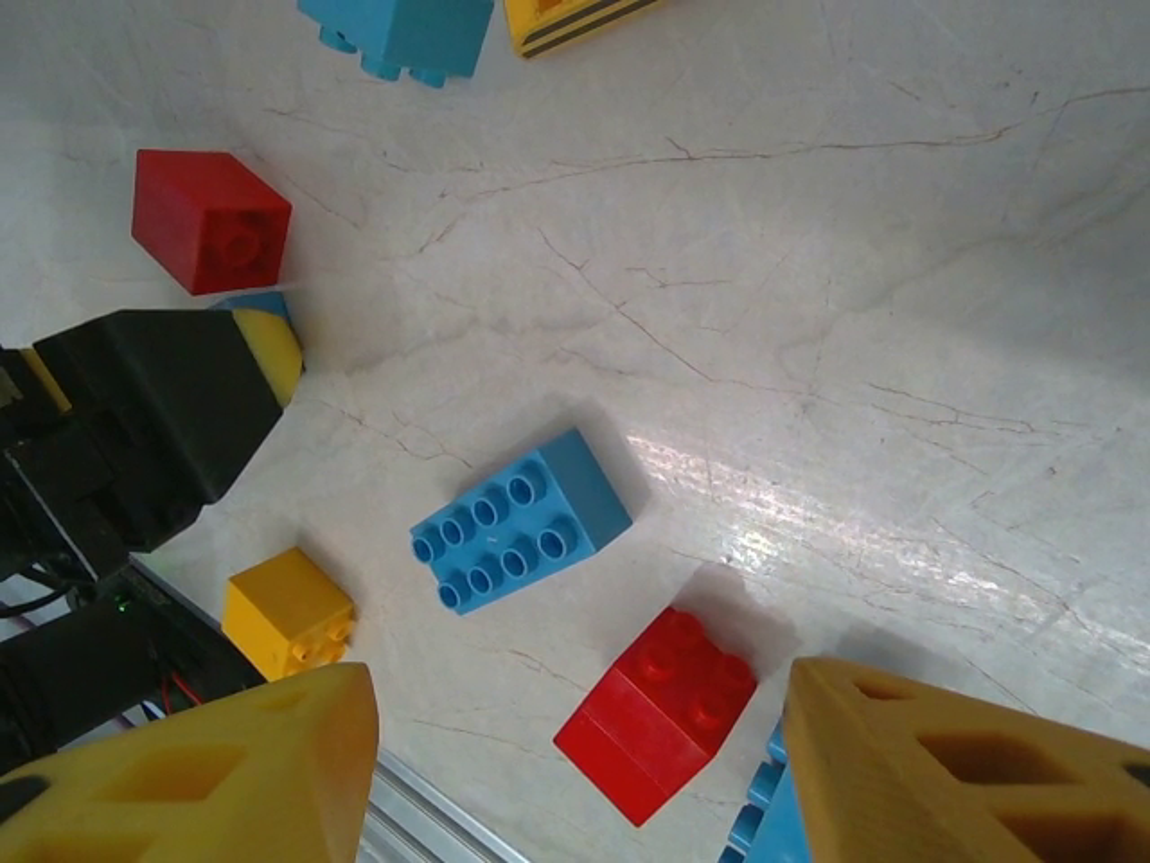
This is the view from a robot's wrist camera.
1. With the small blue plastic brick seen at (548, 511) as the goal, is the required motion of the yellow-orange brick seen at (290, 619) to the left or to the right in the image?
Right
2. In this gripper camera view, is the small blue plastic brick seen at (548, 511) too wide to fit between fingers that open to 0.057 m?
No
